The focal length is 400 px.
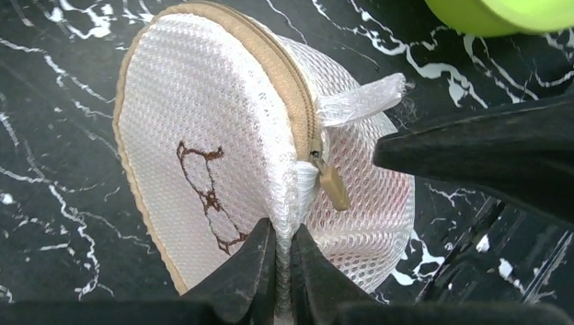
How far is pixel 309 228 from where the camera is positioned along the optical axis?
0.483 feet

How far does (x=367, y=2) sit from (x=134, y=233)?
25.0 centimetres

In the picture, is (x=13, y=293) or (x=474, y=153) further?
(x=13, y=293)

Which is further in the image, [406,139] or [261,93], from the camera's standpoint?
[261,93]

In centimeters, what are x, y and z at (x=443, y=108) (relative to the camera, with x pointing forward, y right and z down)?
(32.6, 12.9, -4.4)

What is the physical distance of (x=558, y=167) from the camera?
8.3cm

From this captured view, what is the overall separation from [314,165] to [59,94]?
0.746ft

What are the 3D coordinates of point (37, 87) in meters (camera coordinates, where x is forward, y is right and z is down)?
(0.274, -0.172, -0.051)

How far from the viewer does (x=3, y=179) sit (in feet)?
0.876

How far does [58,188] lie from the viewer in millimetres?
273

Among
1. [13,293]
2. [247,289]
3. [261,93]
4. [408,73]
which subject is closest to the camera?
[247,289]

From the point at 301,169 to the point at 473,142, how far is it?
56 millimetres

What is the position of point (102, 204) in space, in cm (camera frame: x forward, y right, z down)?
(27.7, -12.9, 3.0)

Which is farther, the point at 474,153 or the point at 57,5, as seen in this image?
the point at 57,5

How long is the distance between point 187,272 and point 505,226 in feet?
0.894

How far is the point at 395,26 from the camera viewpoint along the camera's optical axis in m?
0.323

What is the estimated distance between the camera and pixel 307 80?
134 mm

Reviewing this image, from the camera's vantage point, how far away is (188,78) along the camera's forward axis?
148 mm

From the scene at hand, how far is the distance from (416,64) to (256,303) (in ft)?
0.961

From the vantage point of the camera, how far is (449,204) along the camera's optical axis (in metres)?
0.322

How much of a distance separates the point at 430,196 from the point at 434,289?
0.248 ft

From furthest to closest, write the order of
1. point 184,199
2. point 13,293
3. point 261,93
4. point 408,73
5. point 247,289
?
point 408,73, point 13,293, point 184,199, point 261,93, point 247,289

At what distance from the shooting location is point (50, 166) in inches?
10.74
